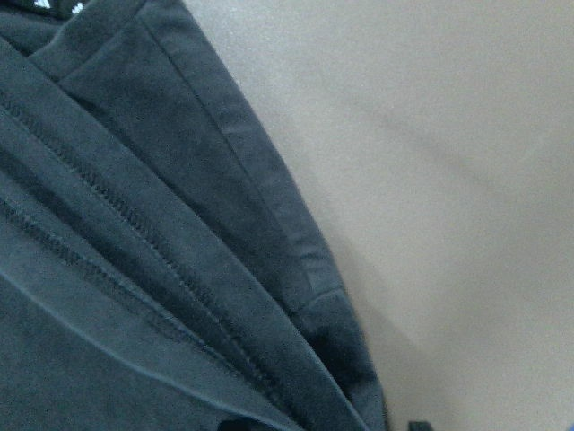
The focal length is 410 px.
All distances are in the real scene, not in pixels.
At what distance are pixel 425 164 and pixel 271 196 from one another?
0.06 metres

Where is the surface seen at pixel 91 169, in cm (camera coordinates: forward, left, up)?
(16.3, 7.7, 1.8)

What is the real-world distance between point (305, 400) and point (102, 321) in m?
0.08

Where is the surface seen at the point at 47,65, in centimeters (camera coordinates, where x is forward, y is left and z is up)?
(16.7, 9.7, 6.0)

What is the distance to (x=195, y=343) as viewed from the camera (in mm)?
156

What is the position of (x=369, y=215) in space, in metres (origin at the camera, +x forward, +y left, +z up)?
(0.156, -0.030, 0.000)

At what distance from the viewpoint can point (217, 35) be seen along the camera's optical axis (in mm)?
165

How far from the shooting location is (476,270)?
151 millimetres

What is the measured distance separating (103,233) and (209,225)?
4.1cm

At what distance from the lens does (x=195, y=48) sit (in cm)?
16.3

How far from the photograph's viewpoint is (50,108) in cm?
16.5

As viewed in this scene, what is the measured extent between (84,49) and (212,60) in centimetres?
5.1

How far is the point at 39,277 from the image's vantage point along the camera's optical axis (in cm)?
15.6

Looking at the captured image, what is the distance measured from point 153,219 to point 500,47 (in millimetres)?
146

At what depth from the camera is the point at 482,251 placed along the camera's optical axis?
151 millimetres

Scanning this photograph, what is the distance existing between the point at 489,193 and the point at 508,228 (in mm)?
14

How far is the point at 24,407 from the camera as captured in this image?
16.7 centimetres

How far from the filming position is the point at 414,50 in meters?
0.16
